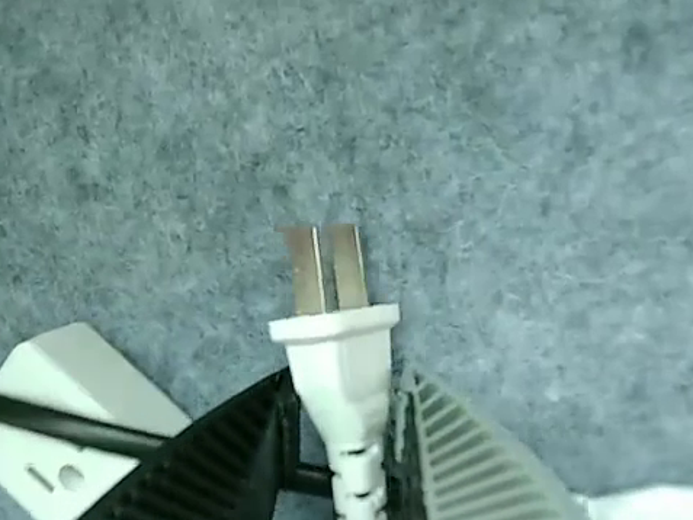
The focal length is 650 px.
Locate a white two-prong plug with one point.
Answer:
(336,365)

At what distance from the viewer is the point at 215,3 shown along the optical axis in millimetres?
120

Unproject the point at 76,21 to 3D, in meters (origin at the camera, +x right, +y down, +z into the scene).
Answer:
(-0.052, -0.046, 0.128)

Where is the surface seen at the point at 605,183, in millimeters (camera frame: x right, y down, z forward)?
(42, -12, 107)

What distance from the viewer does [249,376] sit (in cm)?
13.1

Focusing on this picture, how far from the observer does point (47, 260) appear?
13.9 cm

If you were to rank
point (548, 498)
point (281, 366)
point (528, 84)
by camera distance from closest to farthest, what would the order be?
point (548, 498), point (528, 84), point (281, 366)

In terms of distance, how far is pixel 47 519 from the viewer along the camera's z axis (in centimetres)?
12.6

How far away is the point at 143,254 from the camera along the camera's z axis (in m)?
0.133

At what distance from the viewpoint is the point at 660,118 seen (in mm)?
104

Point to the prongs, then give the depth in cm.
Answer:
[308, 276], 11.7 cm

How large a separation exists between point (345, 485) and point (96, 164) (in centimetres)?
7.9

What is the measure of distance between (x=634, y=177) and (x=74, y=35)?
0.106 metres

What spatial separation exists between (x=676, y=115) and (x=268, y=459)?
0.084 metres

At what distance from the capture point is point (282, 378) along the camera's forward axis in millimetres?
122

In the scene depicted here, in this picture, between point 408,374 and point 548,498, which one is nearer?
point 548,498

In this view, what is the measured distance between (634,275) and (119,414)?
0.096 metres

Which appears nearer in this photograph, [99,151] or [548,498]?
[548,498]

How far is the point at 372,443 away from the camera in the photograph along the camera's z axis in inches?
4.48
